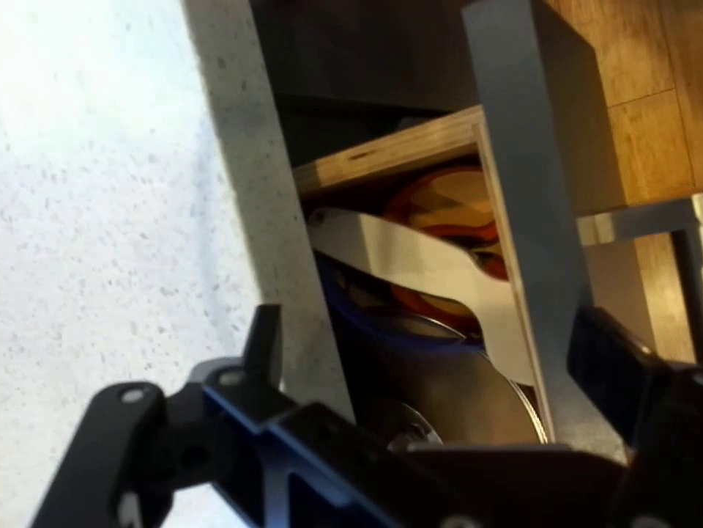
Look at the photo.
dist point (220, 381) to point (612, 73) (metres) ... 1.016
deeper of point (17, 232) and point (197, 250) ... point (17, 232)
farther from camera (point (220, 381) vs point (247, 215)) ... point (247, 215)
nearest to cam (point (393, 199)|point (99, 125)) ... point (99, 125)
